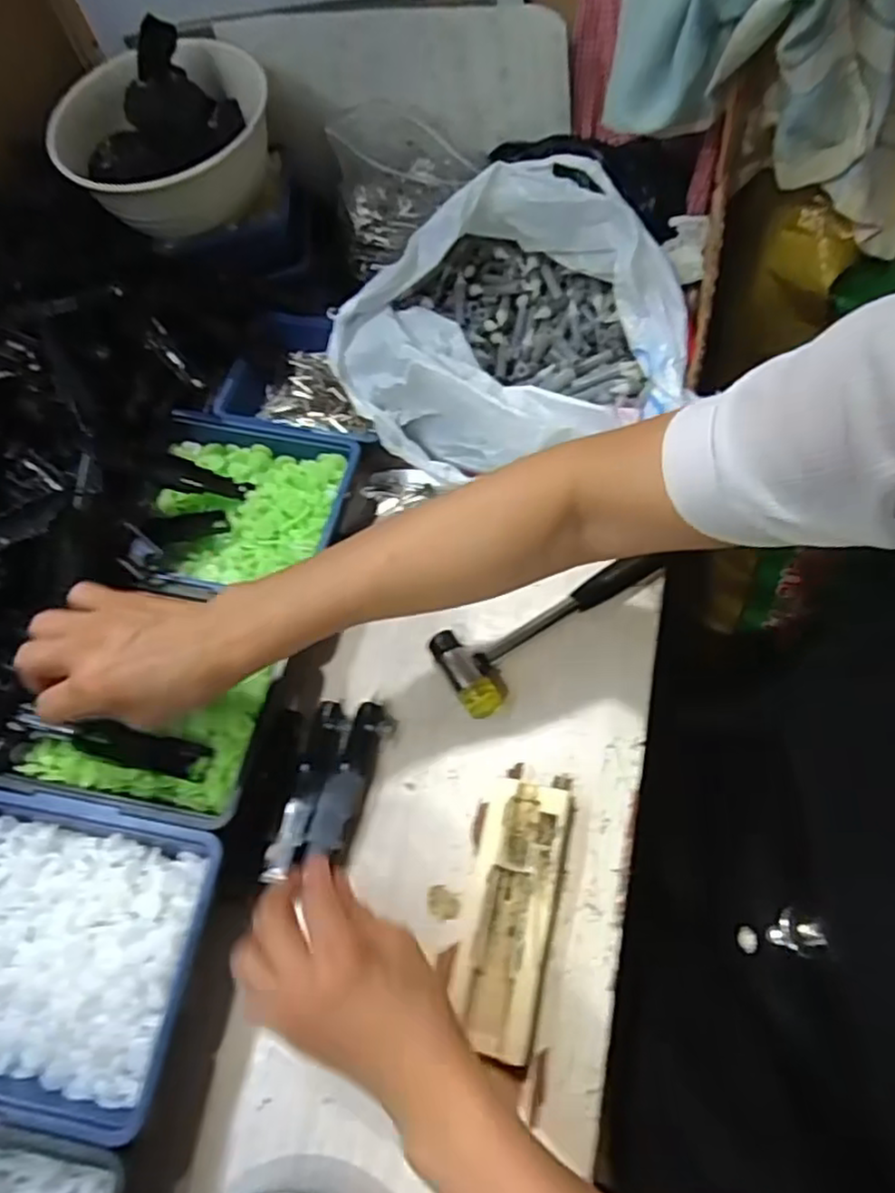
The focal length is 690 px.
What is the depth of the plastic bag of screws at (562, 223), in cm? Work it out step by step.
Opposite edges: (335, 377), (667, 258)
Physical span: about 26.5 cm
Span in the image = sqrt((667 - 335)^2 + (377 - 258)^2) = 353 px
Distance from the camera = focal length * physical span / span in the image = 690 * 26.5 / 353 = 51.8 cm
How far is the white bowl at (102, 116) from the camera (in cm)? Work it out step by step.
Opposite edges: (45, 138), (268, 138)
Physical span: about 17.7 cm
Span in the image = 268 - 45 = 223 px
Distance from the camera = focal length * physical span / span in the image = 690 * 17.7 / 223 = 54.8 cm
